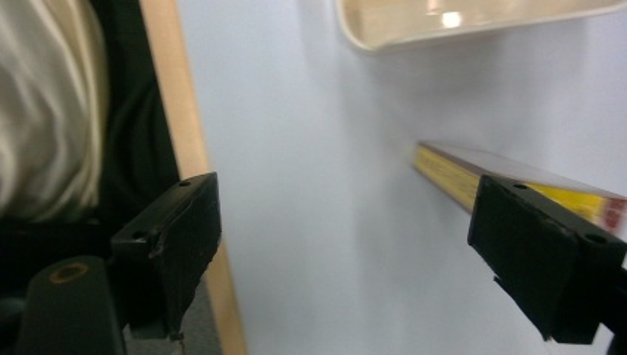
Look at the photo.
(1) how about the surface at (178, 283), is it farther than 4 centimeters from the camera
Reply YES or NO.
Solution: YES.
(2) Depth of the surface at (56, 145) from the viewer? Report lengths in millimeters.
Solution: 280 millimeters.
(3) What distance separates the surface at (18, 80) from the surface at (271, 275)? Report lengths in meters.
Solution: 0.253 meters.
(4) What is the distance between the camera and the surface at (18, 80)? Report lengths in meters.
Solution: 0.245 meters.
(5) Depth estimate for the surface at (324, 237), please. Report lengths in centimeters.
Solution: 27.8 centimeters.
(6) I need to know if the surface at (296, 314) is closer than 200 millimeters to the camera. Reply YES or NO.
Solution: NO.
